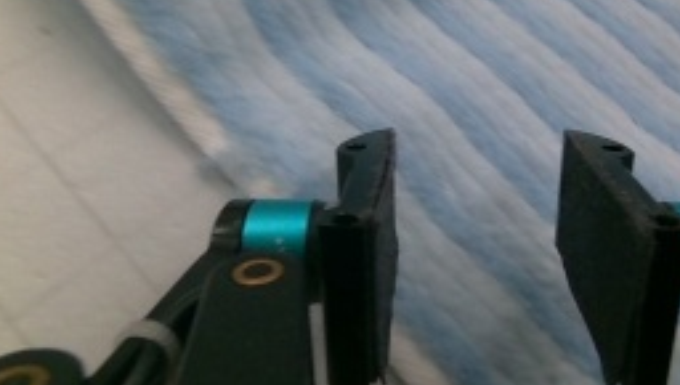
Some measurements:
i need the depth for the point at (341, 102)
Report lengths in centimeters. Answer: 12.9 centimeters.
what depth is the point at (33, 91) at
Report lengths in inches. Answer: 4.9 inches.
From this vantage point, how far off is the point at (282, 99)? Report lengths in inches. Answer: 5.1 inches.
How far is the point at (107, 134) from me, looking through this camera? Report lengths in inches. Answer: 4.8 inches.
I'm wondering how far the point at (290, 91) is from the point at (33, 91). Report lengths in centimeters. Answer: 5.1 centimeters.
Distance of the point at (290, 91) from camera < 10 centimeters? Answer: Nope.
